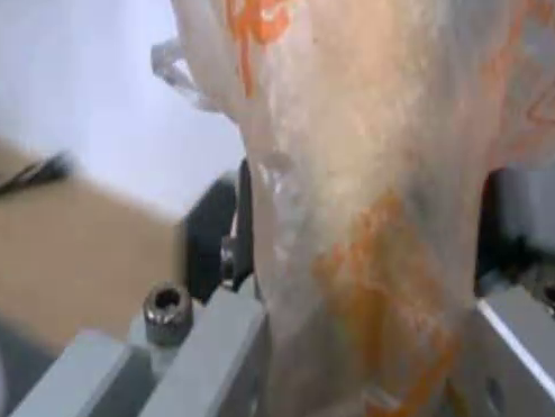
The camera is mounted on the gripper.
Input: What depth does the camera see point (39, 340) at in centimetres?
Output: Looks like 60.2 cm.
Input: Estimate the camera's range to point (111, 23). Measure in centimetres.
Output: Maybe 78.8 cm.
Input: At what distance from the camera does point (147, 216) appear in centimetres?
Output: That's 84.0 cm.
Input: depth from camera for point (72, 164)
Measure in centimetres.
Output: Roughly 89.6 cm.
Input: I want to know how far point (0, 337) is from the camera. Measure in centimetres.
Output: Looks like 59.4 cm.
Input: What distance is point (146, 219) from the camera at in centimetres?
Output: The depth is 83.3 cm.
